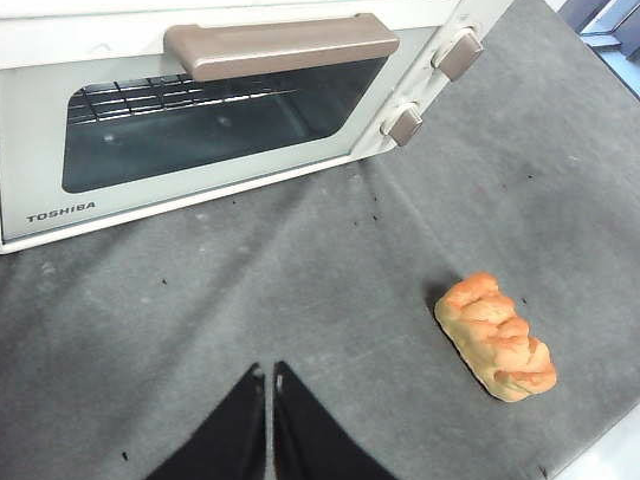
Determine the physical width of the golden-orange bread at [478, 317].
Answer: Roughly 5.6 centimeters
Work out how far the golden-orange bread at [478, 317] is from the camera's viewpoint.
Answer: Roughly 43.0 centimeters
